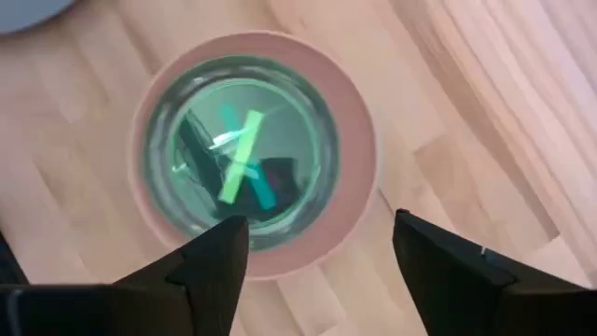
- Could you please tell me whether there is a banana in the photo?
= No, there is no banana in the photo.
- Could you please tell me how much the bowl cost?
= Sorry, I can't tell from a photo.
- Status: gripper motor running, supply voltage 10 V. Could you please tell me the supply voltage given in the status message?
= The supply voltage given is 10 V.
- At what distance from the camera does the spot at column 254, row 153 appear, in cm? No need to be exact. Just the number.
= 25
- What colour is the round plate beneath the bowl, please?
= The plate beneath the bowl is pink.
